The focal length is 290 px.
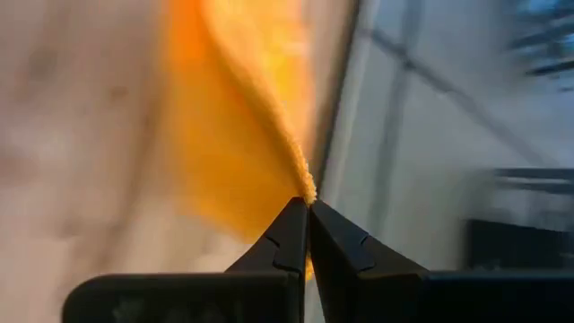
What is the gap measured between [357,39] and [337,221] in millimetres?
468

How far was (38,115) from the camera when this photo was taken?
0.910 ft

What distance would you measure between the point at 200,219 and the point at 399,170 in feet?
5.617

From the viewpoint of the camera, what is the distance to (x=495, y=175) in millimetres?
2510

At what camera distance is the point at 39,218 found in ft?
0.911

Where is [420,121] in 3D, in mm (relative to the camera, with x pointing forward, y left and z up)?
(1974, -910, 279)

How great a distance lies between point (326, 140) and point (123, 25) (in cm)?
30.3

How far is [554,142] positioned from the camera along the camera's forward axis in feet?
10.303

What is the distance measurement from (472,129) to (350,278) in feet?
8.918

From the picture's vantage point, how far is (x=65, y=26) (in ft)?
0.947

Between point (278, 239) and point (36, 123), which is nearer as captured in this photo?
point (278, 239)

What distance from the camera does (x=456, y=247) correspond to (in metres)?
2.192

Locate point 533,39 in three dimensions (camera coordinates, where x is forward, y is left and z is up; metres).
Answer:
(2.771, -2.372, 1.187)

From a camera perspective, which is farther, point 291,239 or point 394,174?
point 394,174

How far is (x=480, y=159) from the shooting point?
2384mm

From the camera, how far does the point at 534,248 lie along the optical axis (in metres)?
1.841

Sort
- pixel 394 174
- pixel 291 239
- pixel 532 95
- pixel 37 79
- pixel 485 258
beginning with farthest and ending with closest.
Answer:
pixel 532 95, pixel 485 258, pixel 394 174, pixel 37 79, pixel 291 239
